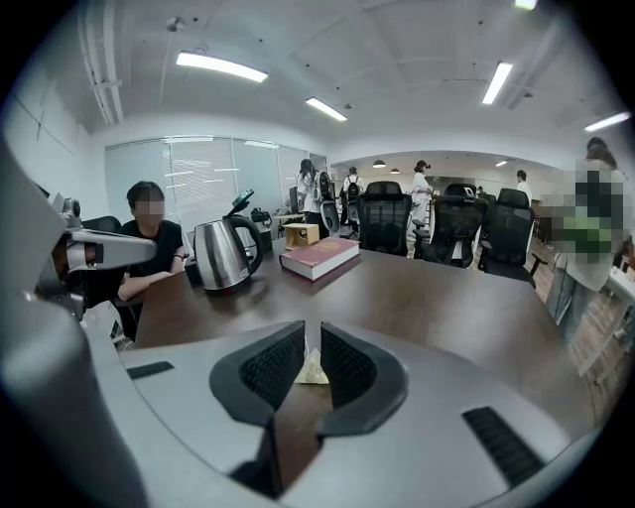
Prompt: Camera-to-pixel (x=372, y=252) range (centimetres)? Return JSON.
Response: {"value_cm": 60.7}

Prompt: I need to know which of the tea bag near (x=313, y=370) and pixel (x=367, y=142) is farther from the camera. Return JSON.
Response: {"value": "pixel (x=367, y=142)"}

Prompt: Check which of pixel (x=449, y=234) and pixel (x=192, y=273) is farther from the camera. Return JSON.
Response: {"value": "pixel (x=449, y=234)"}

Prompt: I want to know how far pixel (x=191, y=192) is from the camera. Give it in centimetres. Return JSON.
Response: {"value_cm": 198.6}

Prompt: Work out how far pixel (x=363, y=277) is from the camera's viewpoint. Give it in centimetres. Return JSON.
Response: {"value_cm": 42.9}

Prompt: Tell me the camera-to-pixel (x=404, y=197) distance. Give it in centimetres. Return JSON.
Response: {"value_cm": 120.5}

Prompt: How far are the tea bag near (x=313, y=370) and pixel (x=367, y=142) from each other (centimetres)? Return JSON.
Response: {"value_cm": 488.8}

